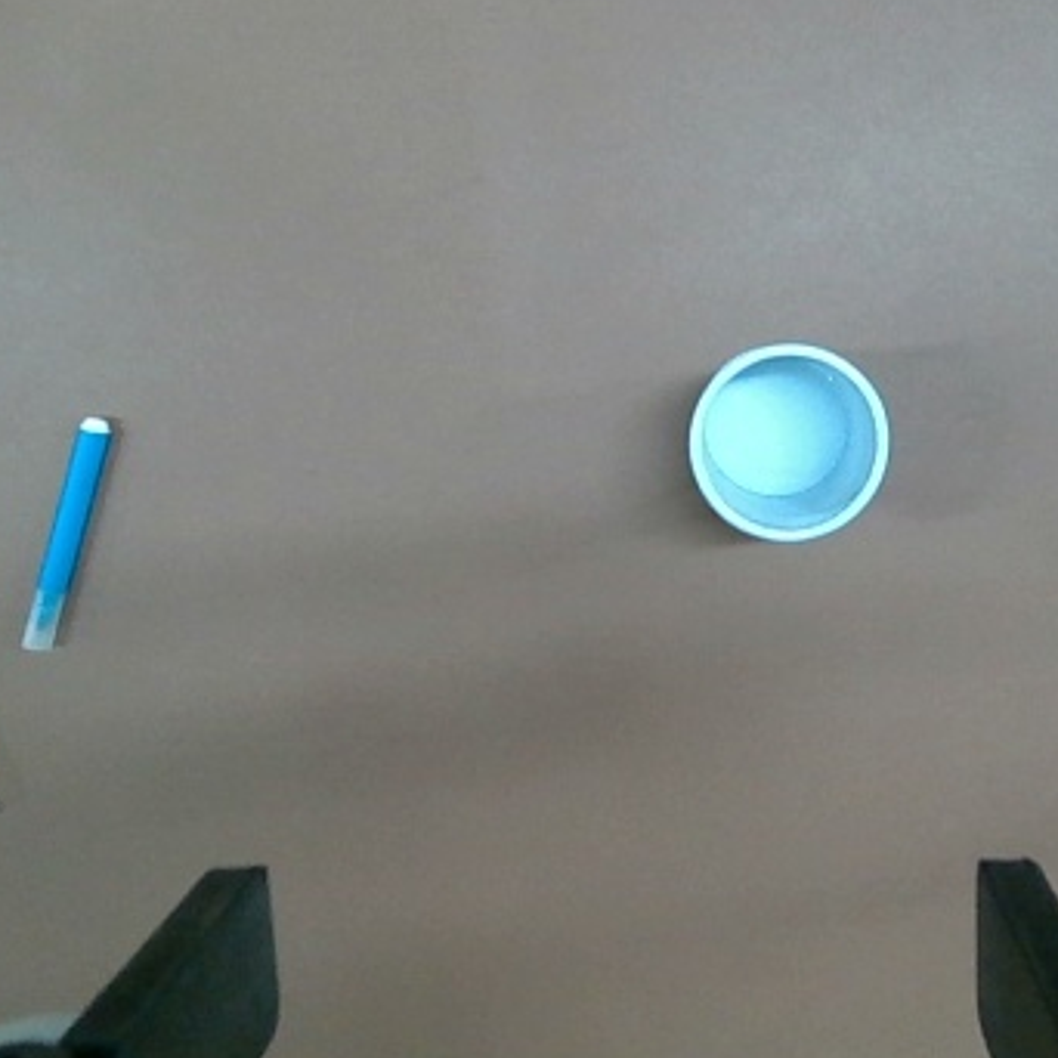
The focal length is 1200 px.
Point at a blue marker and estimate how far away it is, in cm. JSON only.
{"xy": [91, 447], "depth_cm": 63.6}
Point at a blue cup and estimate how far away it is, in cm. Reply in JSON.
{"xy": [793, 431], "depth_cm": 62.9}
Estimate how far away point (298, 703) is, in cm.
66.0
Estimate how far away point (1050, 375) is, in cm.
63.2
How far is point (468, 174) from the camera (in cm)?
62.9
